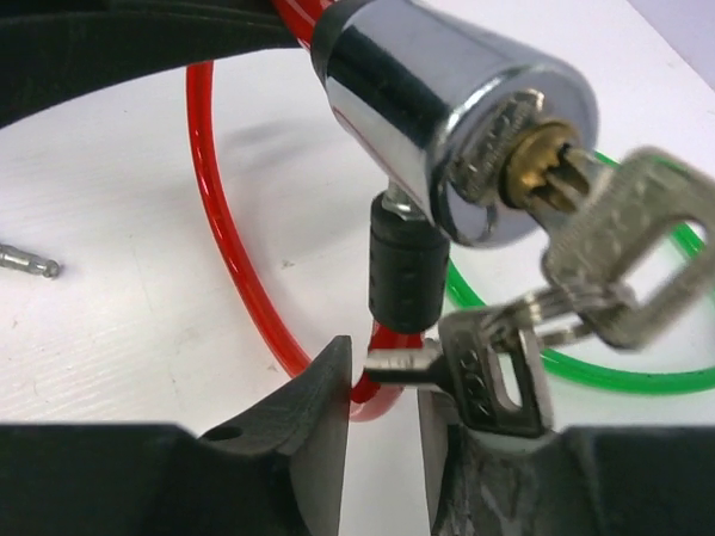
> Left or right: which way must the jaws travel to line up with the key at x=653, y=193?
Right.
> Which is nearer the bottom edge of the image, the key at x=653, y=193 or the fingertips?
The fingertips.
